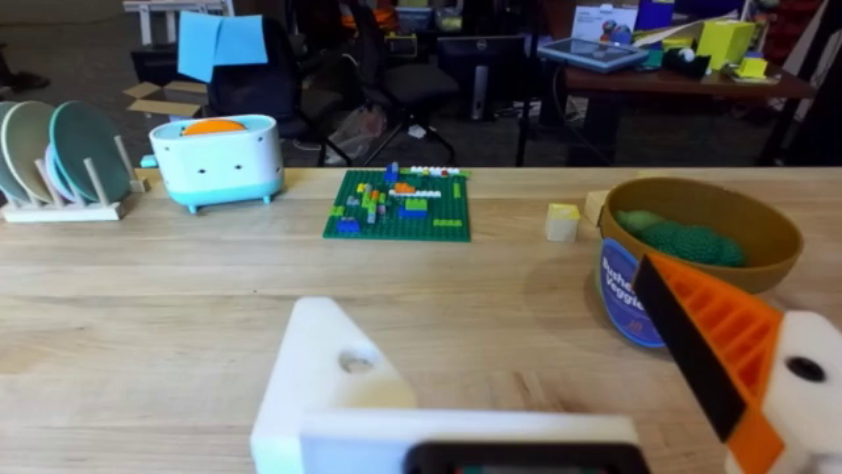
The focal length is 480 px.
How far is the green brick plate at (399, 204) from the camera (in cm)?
58.1
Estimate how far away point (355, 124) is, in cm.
257.1
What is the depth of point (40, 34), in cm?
421.7
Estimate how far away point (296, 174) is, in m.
0.644
